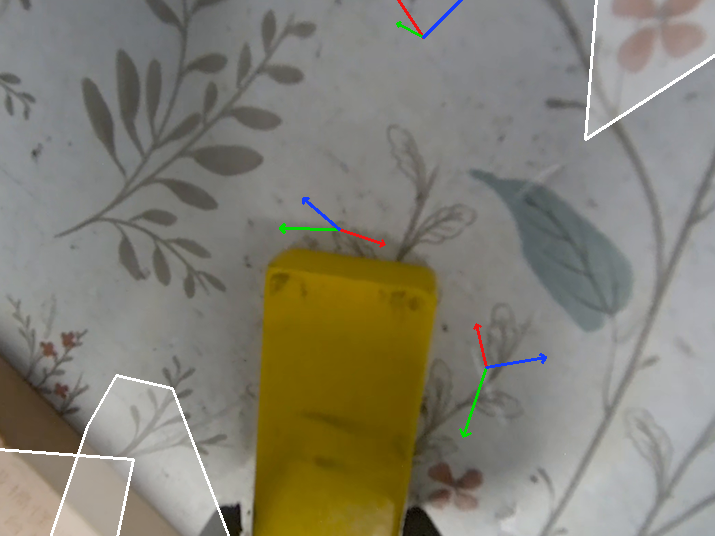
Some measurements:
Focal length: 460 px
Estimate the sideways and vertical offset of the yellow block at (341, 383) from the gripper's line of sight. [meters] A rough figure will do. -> right: 0.00 meters, up: 0.03 meters
